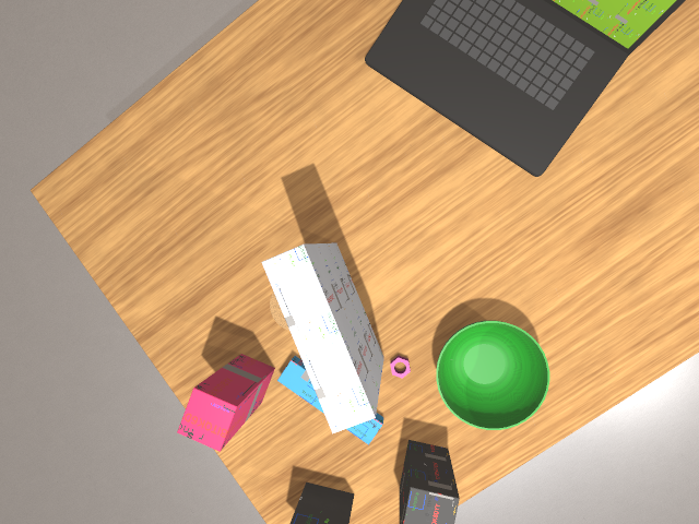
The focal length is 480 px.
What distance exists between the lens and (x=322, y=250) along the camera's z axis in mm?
663

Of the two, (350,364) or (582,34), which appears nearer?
(350,364)

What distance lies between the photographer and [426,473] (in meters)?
0.73

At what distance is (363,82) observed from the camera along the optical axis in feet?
2.69

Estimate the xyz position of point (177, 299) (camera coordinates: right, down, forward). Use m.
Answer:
(-0.317, 0.069, 0.875)

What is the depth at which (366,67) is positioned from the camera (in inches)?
32.28

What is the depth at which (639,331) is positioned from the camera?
2.596 ft

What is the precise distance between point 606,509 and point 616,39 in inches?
56.41

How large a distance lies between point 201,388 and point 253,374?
129 mm

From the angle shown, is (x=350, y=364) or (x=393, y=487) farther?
(x=393, y=487)

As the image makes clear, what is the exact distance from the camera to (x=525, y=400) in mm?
774

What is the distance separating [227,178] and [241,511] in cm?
130.2

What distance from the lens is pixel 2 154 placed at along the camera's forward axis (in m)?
1.69

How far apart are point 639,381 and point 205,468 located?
1.41 meters

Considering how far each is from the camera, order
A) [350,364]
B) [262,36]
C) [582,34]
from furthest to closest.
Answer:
[262,36] → [582,34] → [350,364]

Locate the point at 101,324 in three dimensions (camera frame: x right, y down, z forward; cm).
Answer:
(-87.6, 22.2, 167.8)

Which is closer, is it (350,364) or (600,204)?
(350,364)

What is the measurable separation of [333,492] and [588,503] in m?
1.11

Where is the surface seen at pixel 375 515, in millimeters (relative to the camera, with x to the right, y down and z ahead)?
(46, 456, 853)

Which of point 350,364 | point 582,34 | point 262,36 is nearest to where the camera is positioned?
point 350,364

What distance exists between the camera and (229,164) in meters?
0.85

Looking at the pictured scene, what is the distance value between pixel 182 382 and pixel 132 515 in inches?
45.72

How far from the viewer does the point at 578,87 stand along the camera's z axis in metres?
0.77
